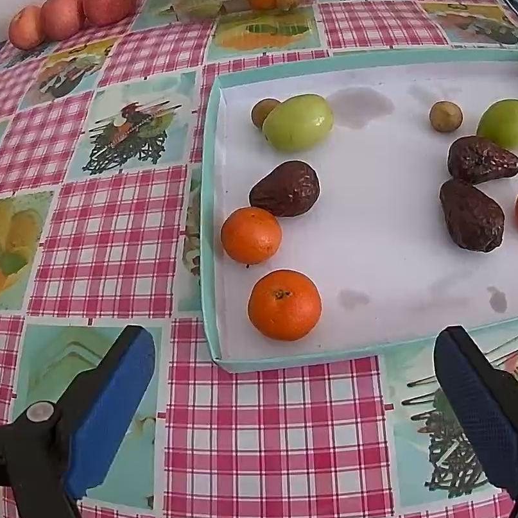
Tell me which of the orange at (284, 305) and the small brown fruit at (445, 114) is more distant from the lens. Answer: The small brown fruit
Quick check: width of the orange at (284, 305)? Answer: 0.038 m
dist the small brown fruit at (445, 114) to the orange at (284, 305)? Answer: 0.187 m
